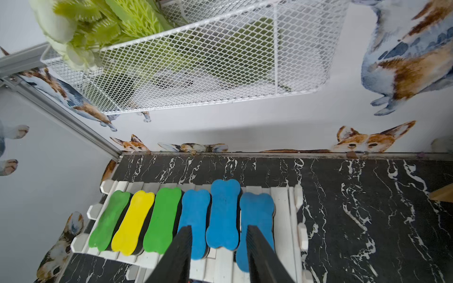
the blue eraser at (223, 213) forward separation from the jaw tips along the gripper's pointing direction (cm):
6.7
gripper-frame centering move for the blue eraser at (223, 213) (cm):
right: 0.4 and down: 6.1
